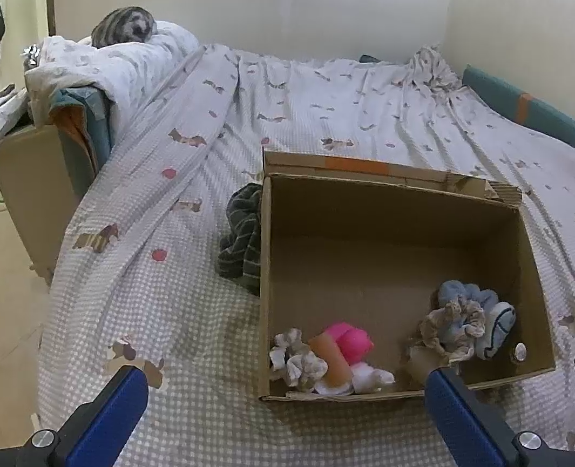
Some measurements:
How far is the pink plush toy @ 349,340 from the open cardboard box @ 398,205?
5.6 inches
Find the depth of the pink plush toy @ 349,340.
11.4 inches
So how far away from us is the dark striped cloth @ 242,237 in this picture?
15.1 inches
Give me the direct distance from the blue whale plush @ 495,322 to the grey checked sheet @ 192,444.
12.3 inches
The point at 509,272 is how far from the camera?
12.5 inches
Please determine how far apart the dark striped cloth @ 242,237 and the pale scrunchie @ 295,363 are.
6.5 inches
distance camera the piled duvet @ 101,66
18.7 inches
